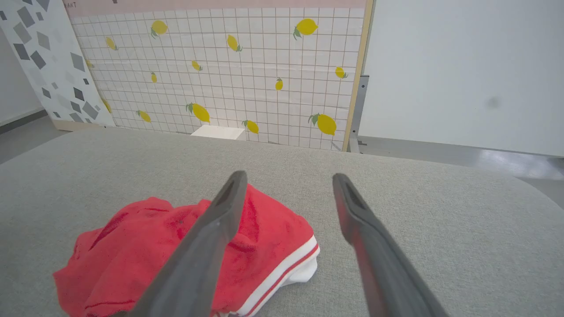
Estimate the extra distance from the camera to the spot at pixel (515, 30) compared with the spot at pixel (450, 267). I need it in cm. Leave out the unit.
53.4
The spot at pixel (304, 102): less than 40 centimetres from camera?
no
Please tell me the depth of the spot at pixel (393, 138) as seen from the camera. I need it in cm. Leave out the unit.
109.2
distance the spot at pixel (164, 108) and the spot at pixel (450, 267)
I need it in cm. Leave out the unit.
119.3
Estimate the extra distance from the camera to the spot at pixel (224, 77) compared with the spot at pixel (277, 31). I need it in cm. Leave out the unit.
13.4
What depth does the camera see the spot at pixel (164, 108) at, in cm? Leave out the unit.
106.4
